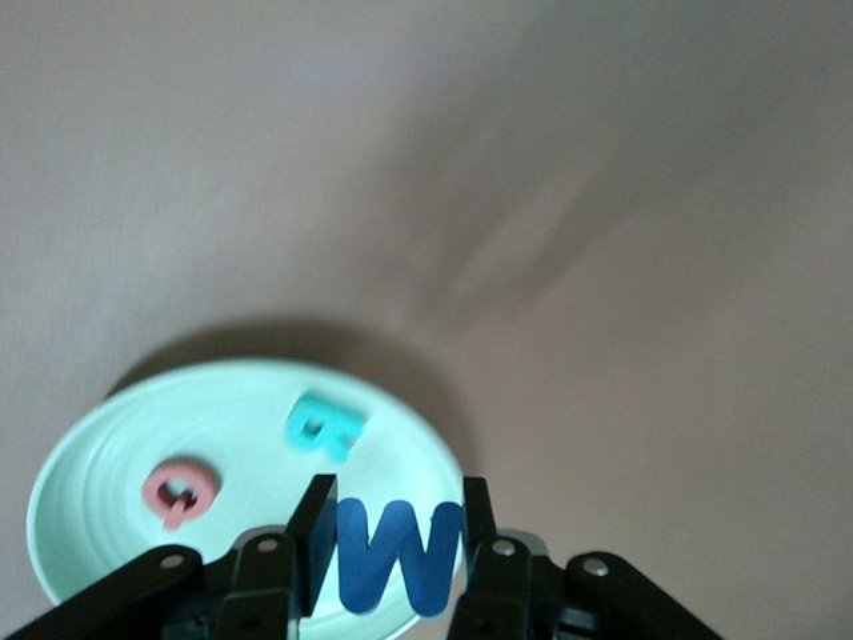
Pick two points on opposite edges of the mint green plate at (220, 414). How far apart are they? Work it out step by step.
Real size ≈ 17.2 cm
Edges: (31, 500), (433, 431)
Size in the image = √((433 - 31)² + (500 - 431)²) = 408 px
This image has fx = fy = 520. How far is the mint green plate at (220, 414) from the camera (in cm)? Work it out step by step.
Depth = focal length × real size / size in the image = 520 × 17.2 / 408 = 21.9 cm
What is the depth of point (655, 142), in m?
0.219
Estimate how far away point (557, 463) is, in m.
0.283
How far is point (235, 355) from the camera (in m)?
0.230
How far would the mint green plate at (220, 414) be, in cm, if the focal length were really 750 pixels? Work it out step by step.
Depth = focal length × real size / size in the image = 750 × 17.2 / 408 = 31.6 cm
